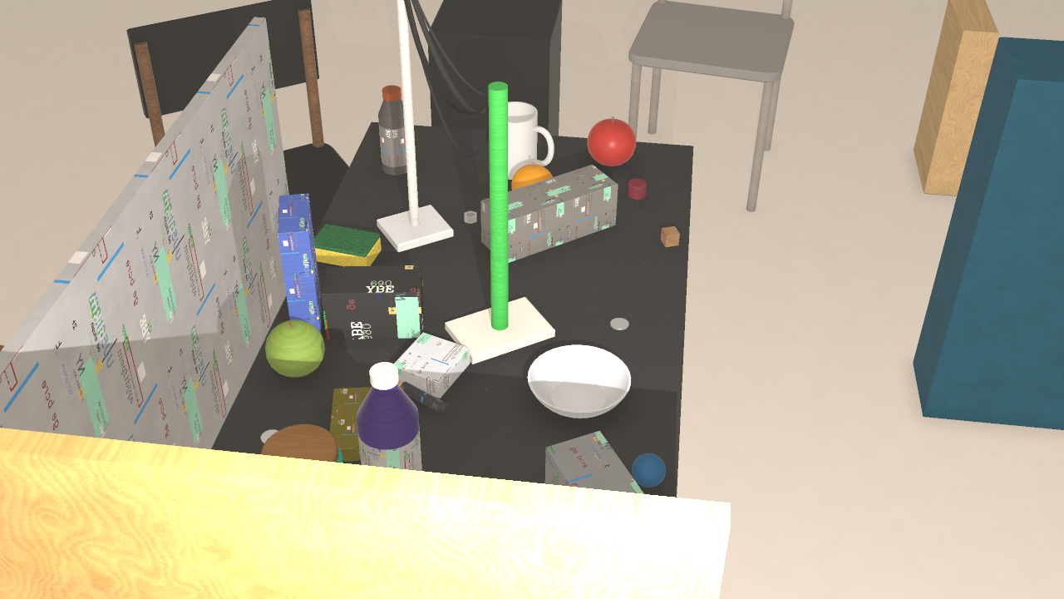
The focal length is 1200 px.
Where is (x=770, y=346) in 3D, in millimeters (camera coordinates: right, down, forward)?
(622, 122, 3120)

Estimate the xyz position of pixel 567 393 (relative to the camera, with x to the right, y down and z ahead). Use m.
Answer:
(0.045, 0.120, 1.538)

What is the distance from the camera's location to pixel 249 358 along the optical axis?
2.10 metres

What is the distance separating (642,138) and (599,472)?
276.7cm

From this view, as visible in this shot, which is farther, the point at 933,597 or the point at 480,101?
the point at 480,101

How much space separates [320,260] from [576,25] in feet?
10.25

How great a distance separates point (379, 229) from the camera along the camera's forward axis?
1.84m

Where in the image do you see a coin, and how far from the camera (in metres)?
(619, 324), 1.656 metres

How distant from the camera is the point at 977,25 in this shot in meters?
3.42

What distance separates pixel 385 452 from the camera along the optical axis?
1.29 metres

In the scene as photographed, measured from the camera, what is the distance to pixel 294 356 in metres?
1.52

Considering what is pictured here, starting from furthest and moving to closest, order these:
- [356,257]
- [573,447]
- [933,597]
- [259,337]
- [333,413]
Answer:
1. [933,597]
2. [259,337]
3. [356,257]
4. [333,413]
5. [573,447]

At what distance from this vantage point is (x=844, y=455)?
2.80 m

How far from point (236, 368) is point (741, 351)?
1493 mm

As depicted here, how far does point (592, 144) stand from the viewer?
196.3cm

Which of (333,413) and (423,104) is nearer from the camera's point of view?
(333,413)

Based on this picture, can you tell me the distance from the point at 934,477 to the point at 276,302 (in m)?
1.55

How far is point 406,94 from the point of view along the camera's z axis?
1685mm

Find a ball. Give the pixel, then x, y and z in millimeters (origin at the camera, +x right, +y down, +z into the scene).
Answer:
(648,470), at (135, 198, 1388)
